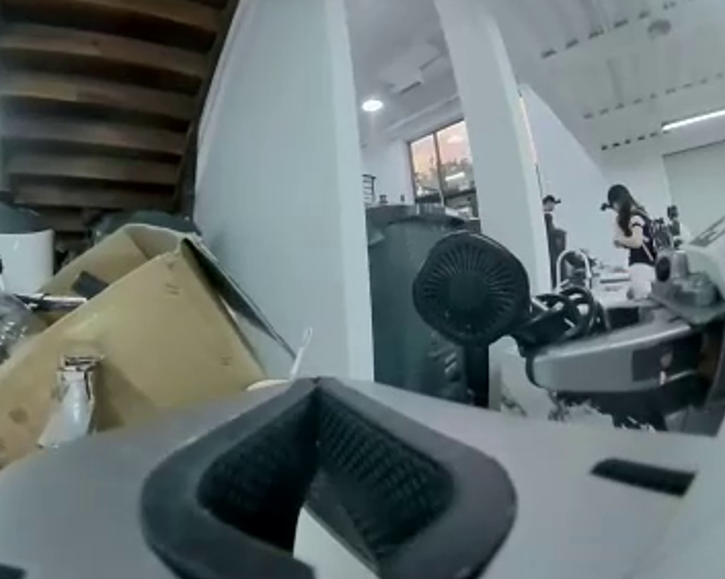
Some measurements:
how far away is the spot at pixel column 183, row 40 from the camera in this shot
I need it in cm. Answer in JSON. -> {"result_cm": 113.4}
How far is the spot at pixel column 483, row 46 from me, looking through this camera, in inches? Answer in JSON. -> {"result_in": 47.5}
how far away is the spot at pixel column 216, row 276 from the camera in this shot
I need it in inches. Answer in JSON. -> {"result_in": 14.0}
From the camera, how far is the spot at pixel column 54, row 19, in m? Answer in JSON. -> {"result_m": 0.672}
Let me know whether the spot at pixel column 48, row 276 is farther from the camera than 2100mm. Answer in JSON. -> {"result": false}
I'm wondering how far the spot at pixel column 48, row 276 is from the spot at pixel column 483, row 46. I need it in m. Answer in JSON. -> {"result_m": 2.249}
